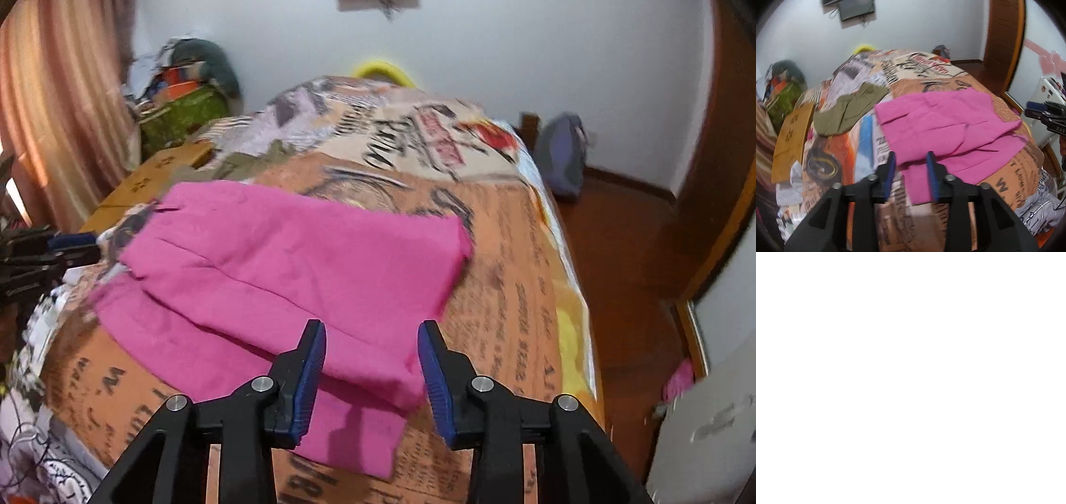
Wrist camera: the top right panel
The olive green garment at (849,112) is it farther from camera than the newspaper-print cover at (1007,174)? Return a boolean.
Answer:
true
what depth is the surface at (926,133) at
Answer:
18 centimeters
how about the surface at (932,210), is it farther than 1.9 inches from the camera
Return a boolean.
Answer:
true
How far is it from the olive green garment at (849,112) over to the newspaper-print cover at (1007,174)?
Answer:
50 centimeters
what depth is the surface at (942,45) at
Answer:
138 centimeters
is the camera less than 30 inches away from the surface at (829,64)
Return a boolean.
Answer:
false
